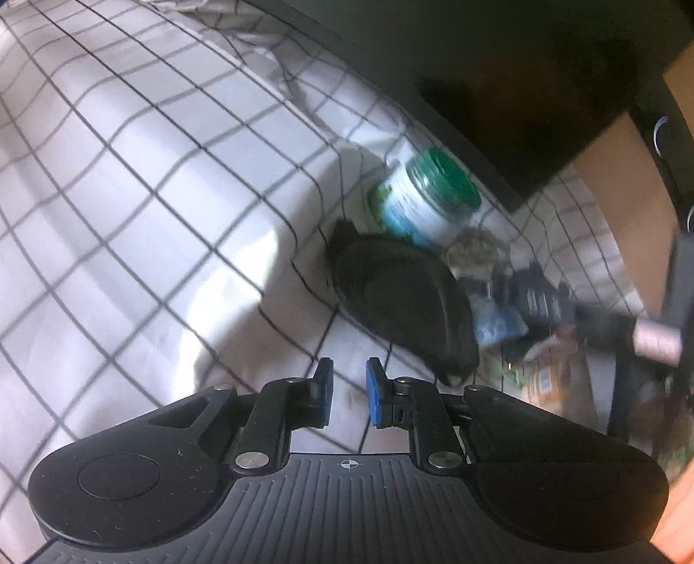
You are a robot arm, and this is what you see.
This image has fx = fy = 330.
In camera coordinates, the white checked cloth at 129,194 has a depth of 0.14 m.
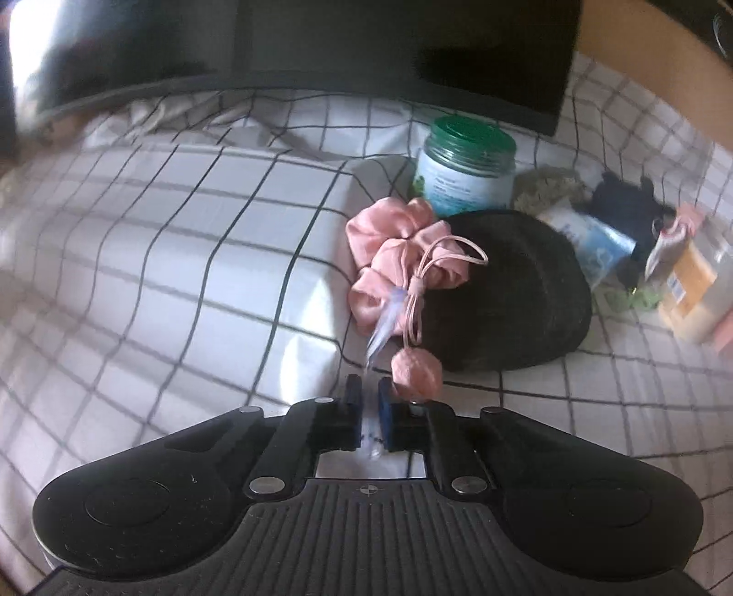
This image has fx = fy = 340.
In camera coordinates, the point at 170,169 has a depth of 0.22 m.
